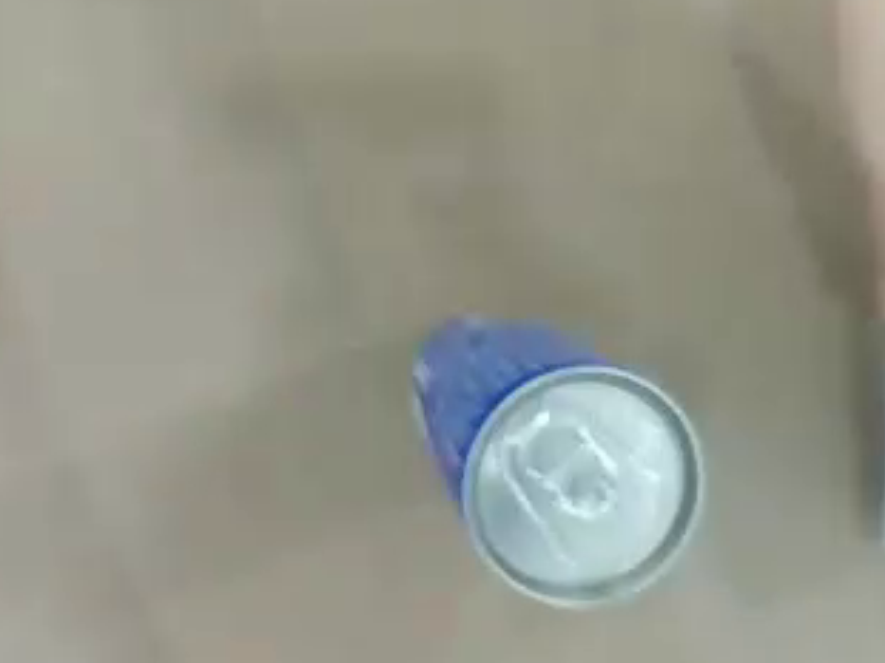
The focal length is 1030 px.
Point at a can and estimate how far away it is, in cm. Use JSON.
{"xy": [567, 453], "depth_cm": 22.1}
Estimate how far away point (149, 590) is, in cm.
32.9
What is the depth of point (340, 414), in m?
0.335
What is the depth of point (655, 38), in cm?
33.7
